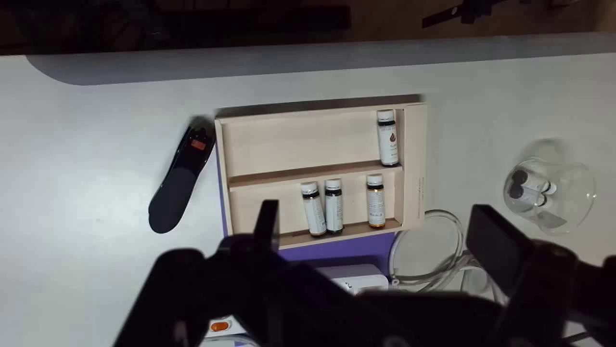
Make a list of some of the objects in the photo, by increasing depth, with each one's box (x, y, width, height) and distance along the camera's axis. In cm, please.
1. black handheld device: [148, 118, 68, 115], 41.4 cm
2. wooden box: [215, 95, 212, 153], 46.8 cm
3. small glass bottle: [301, 182, 25, 55], 48.3 cm
4. small glass bottle: [325, 179, 19, 56], 48.5 cm
5. small glass bottle: [377, 109, 22, 57], 49.4 cm
6. small glass bottle: [367, 174, 18, 54], 50.3 cm
7. white power strip: [206, 264, 183, 74], 50.6 cm
8. small glass bottle: [511, 169, 46, 26], 56.0 cm
9. small glass bottle: [509, 184, 41, 26], 56.4 cm
10. clear glass bowl: [503, 158, 93, 77], 56.6 cm
11. white cable: [388, 210, 118, 94], 59.0 cm

